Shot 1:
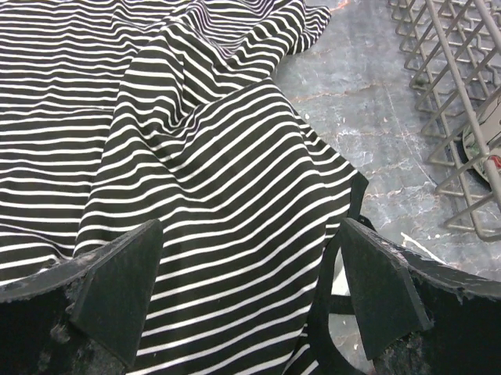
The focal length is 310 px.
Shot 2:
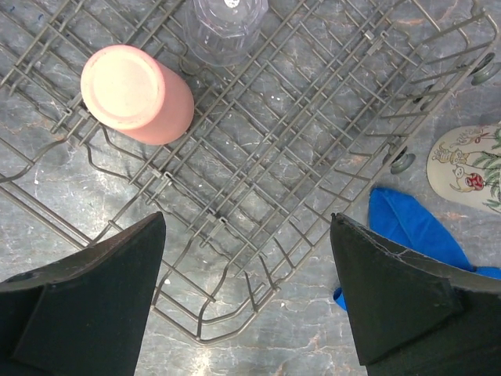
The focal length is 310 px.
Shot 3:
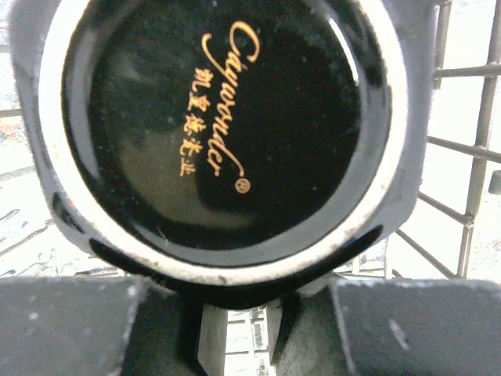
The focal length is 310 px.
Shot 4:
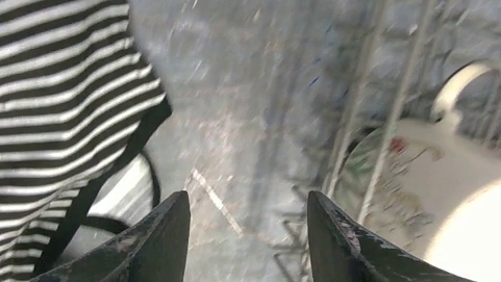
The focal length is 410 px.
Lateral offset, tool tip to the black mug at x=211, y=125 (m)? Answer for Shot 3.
left: 0.006 metres
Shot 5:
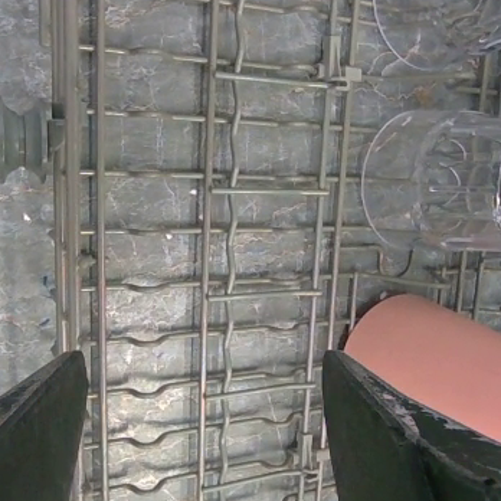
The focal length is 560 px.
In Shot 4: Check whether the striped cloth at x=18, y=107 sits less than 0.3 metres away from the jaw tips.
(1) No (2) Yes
(2)
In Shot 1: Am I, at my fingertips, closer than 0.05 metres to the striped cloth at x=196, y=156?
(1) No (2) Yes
(1)
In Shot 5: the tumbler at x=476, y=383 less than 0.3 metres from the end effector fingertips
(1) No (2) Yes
(2)
